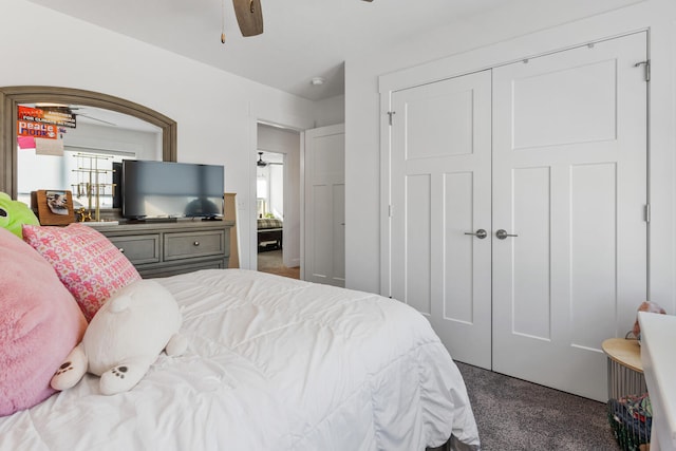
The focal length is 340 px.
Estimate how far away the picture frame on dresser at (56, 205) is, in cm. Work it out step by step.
Endpoints: (31, 207), (73, 207)
Actual size: about 29.8 cm
Size in pixels = 73 - 31 = 42 px
Depth = focal length * actual size / size in pixels = 340 * 29.8 / 42 = 241.2 cm
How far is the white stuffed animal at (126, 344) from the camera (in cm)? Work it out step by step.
Endpoints: (52, 388), (177, 302)
Actual size: about 36.8 cm
Size in pixels = sqrt((177 - 52)^2 + (388 - 302)^2) = 152 px
Depth = focal length * actual size / size in pixels = 340 * 36.8 / 152 = 82.3 cm
